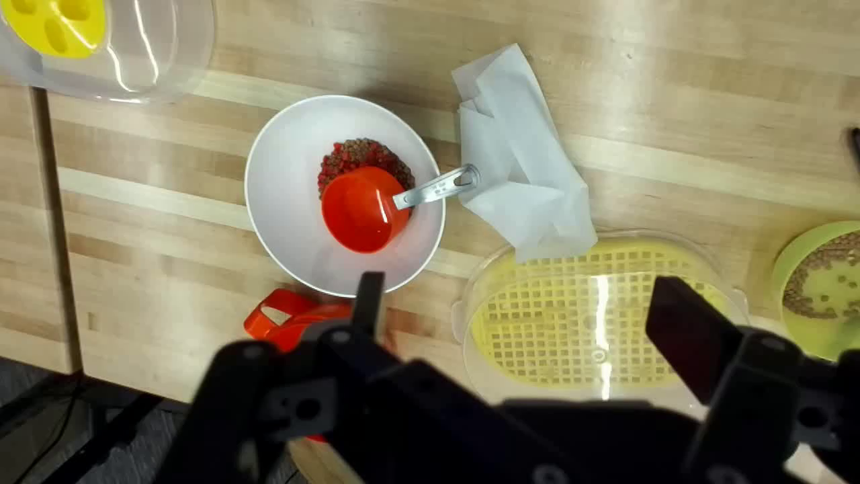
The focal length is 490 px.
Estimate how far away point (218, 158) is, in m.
0.498
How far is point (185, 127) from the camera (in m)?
0.492
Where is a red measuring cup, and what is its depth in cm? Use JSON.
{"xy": [368, 204], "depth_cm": 46.3}
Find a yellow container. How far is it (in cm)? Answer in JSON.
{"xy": [825, 335], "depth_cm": 44.3}
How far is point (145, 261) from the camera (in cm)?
56.1
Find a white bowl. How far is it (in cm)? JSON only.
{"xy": [326, 119], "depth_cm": 42.6}
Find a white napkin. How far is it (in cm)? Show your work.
Pixel: (529, 195)
Edges: (463, 66), (554, 257)
Span in pixels = sqrt((554 - 463)**2 + (257 - 66)**2) = 212 px
True span ~ 18.4 cm
Distance = focal length * true span / span in pixels = 490 * 18.4 / 212 = 42.5 cm
